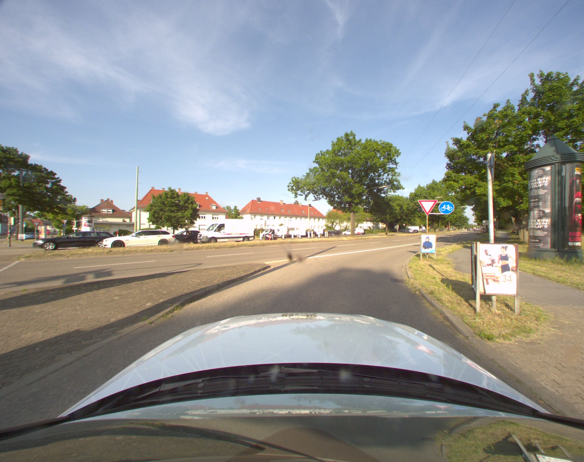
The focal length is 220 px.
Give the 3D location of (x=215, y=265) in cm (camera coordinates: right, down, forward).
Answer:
(-351, 153, 957)

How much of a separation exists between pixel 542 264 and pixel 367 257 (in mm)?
6788

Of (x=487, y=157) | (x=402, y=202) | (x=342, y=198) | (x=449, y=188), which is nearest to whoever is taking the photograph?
(x=487, y=157)

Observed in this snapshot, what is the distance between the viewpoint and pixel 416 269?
8266 millimetres

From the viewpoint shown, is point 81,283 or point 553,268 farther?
point 553,268

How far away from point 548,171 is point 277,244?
16.9m

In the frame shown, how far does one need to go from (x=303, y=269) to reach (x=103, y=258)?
10.9 metres

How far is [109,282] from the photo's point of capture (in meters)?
5.99

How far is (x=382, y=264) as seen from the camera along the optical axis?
32.9 ft

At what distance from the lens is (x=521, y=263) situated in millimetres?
8764

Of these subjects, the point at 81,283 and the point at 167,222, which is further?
the point at 167,222

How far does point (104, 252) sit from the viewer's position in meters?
12.2

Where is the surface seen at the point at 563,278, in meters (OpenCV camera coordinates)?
(7.54, 1.37, 6.16)

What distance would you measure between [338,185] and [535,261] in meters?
20.4

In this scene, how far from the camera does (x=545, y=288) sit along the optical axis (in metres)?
5.39

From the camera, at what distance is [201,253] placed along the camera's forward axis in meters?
13.8

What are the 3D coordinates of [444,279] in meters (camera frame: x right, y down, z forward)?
(4.46, 1.46, 6.55)

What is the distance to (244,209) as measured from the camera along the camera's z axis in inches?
2758

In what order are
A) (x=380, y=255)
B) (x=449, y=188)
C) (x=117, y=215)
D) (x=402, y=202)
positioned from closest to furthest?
(x=380, y=255) < (x=449, y=188) < (x=117, y=215) < (x=402, y=202)

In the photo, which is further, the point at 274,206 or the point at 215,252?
the point at 274,206

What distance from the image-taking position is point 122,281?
608cm

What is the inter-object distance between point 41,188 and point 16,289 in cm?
4432

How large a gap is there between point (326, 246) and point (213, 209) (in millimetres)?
46923
